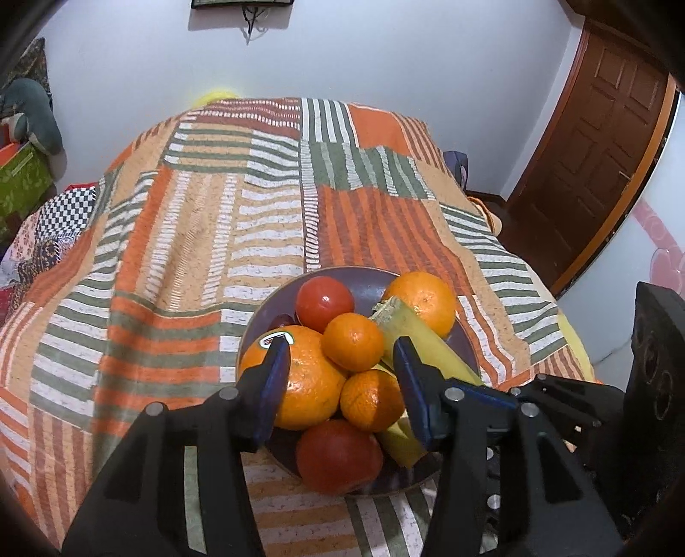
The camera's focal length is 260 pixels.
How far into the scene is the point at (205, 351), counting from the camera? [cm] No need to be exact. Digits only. 18
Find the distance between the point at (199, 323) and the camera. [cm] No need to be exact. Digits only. 19
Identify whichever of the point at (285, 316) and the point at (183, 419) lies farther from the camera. point at (285, 316)
